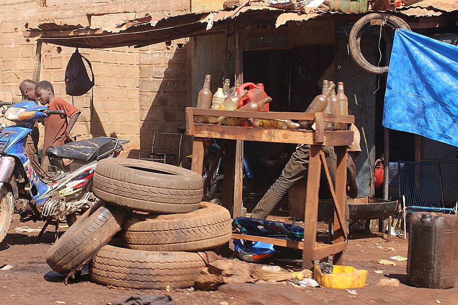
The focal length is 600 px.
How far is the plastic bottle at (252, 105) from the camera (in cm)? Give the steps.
Endpoints: (237, 110), (271, 99)
True size ≈ 30.4 cm
Size in pixels = sqrt((271 - 237)^2 + (110 - 99)^2) = 36 px
Depth = focal length * true size / size in pixels = 600 * 30.4 / 36 = 506.7 cm
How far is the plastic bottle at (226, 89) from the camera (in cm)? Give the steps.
Endpoints: (226, 78), (226, 98)
True size ≈ 19.2 cm
Size in pixels = 98 - 78 = 20 px
Depth = focal length * true size / size in pixels = 600 * 19.2 / 20 = 576.0 cm
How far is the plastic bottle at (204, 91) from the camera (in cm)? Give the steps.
Endpoints: (208, 74), (203, 108)
True size ≈ 32.0 cm
Size in pixels = sqrt((208 - 203)^2 + (108 - 74)^2) = 34 px
Depth = focal length * true size / size in pixels = 600 * 32.0 / 34 = 564.7 cm
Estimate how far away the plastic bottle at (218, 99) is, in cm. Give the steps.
Endpoints: (223, 88), (211, 108)
True size ≈ 20.8 cm
Size in pixels = sqrt((223 - 211)^2 + (108 - 88)^2) = 23 px
Depth = focal length * true size / size in pixels = 600 * 20.8 / 23 = 542.6 cm
